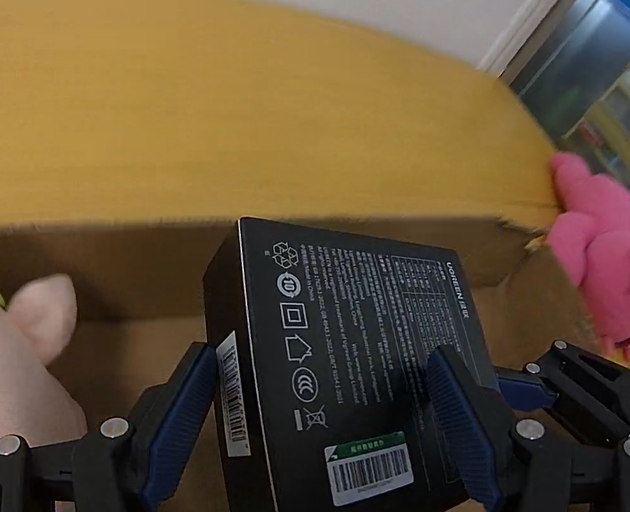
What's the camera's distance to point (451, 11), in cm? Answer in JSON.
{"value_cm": 60.9}
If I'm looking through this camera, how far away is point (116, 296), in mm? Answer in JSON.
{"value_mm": 193}
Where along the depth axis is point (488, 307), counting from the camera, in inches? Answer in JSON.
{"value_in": 13.1}
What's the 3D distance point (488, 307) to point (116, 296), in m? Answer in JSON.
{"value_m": 0.301}
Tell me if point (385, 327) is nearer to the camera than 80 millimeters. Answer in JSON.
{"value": false}
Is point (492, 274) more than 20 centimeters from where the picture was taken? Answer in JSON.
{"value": true}
